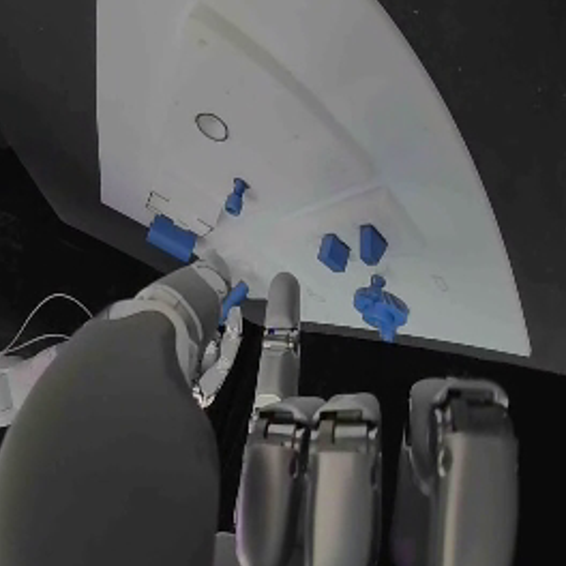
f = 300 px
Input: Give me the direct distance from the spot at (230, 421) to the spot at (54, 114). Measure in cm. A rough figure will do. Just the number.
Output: 116
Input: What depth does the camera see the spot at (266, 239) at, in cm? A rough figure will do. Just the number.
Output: 28
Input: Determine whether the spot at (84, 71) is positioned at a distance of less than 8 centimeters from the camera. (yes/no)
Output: No
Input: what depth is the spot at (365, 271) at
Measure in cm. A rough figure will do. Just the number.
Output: 26
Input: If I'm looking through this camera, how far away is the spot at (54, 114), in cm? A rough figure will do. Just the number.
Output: 20
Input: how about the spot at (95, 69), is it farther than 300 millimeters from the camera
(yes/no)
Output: No
